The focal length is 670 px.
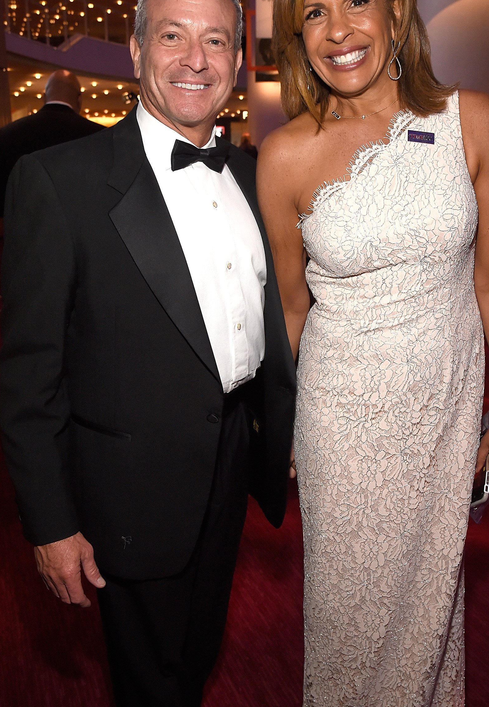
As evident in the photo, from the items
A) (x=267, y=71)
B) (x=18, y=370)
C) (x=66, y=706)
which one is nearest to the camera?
(x=18, y=370)

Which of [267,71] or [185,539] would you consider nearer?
[185,539]

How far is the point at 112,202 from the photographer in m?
1.32

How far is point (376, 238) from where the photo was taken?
1559 millimetres

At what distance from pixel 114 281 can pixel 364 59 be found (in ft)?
2.74

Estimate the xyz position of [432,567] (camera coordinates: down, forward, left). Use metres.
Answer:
(0.55, 1.72, -0.48)

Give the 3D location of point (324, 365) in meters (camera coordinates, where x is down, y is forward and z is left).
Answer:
(0.03, 1.66, -0.20)

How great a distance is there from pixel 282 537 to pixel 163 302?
2.02 m

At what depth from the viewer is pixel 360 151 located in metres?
1.62

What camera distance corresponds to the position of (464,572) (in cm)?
210

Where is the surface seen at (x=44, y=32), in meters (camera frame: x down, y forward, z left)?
(-7.49, 15.47, 4.66)

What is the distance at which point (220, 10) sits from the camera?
149cm

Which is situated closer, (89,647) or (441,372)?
(441,372)

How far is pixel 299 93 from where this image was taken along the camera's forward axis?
5.79 ft

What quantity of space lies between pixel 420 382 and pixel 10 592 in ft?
6.53

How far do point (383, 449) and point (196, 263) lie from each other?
0.65 metres

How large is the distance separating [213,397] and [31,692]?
1430mm

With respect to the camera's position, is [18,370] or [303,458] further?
[303,458]

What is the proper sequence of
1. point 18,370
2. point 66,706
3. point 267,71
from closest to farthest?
point 18,370
point 66,706
point 267,71

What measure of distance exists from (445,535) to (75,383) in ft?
3.30

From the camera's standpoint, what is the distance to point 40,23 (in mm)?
15364

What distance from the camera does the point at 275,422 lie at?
1675 mm

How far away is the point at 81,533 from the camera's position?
1.47 metres
